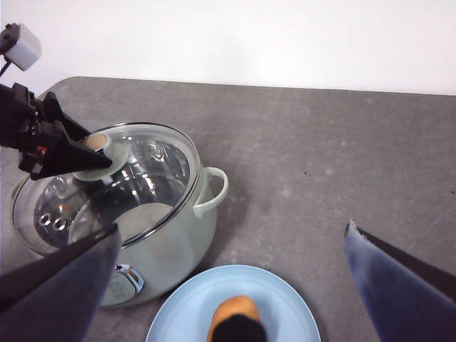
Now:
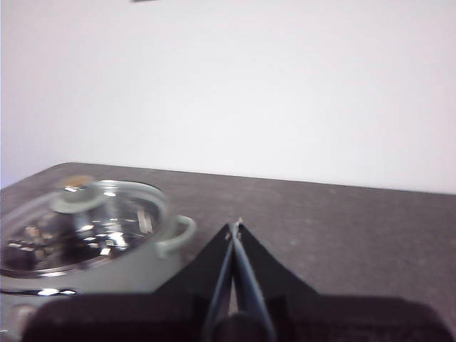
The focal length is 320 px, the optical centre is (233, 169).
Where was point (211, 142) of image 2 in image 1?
[228, 48]
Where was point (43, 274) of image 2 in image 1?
hidden
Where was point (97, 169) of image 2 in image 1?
[105, 85]
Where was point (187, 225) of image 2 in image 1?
[221, 179]
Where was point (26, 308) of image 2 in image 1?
hidden
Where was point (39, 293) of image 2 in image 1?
hidden
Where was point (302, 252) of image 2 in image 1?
[339, 183]
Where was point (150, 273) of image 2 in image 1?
[190, 233]
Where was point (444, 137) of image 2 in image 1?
out of view
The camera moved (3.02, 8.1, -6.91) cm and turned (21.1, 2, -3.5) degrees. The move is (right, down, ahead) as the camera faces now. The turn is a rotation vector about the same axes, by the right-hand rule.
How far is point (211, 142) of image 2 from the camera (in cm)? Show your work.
In image 1: (228, 48)
Lens distortion: small
With the camera's turn undone = (228, 48) rotated by (-21.1, -2, 3.5) degrees = (221, 171)
Parallax in y = 171 - 142 = 29 px
Pixels from centre = 171 - 169 = 2 px
Depth = (focal length · move down - pixels from centre · move ahead) / parallax = (320 · 8.1 - 2 · (-6.91)) / 29 = (2592 - (-13.82)) / 29 = 2605.82 / 29 = 89.9 cm
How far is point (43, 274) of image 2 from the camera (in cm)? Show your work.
In image 1: hidden, so can't triangulate
Depth by eye ≈ 34.3 cm
